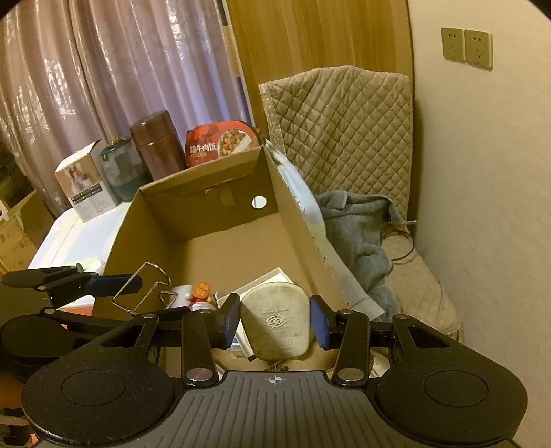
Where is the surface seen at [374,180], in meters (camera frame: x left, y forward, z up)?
(-0.296, 0.706, 0.173)

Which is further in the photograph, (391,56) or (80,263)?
(391,56)

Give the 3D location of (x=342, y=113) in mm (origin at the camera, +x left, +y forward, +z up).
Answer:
(-178, 596, 326)

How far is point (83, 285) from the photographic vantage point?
0.562 ft

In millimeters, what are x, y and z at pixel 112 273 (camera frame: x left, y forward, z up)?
(180, 245, -38)

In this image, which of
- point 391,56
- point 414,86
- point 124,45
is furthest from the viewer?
point 124,45

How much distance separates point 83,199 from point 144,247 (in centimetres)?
43.2

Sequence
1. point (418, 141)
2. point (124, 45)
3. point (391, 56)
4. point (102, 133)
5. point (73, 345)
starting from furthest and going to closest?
1. point (102, 133)
2. point (124, 45)
3. point (418, 141)
4. point (391, 56)
5. point (73, 345)

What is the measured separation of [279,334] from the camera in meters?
0.135

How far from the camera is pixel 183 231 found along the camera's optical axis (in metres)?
0.436

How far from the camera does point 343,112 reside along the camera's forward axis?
0.595 m

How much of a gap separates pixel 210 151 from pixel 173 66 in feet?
3.259

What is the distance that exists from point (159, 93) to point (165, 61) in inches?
7.67

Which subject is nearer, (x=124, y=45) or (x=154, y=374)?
(x=154, y=374)

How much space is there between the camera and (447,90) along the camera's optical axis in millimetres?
477

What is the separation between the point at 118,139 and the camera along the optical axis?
1.844 ft

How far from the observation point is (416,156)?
74.3 centimetres

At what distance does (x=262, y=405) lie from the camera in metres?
0.048

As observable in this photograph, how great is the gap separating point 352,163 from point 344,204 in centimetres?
11.7

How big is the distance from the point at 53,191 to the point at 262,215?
1926 millimetres

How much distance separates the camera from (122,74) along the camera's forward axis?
1066mm

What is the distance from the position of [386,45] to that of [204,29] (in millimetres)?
1052

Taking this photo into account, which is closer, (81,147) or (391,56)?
(391,56)
